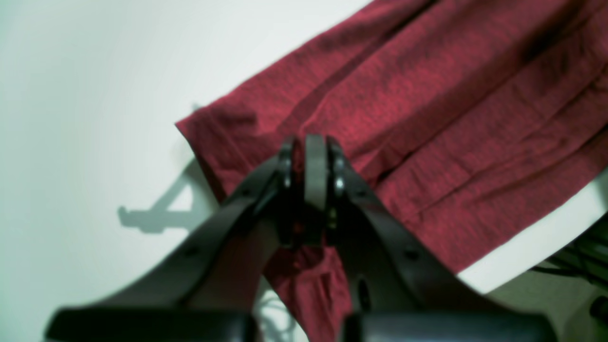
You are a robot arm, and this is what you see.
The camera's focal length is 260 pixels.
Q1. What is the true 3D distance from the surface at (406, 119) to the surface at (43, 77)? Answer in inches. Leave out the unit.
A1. 10

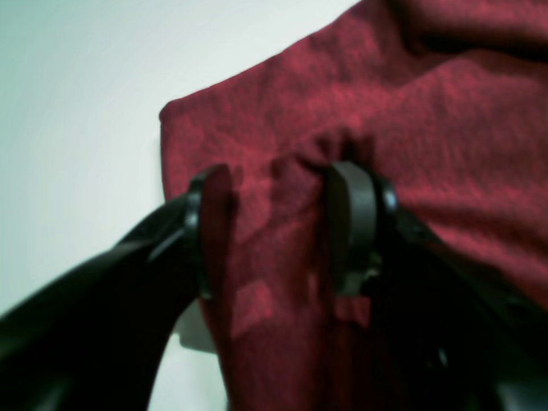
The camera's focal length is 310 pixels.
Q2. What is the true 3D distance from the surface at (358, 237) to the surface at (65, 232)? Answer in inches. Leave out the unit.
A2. 6

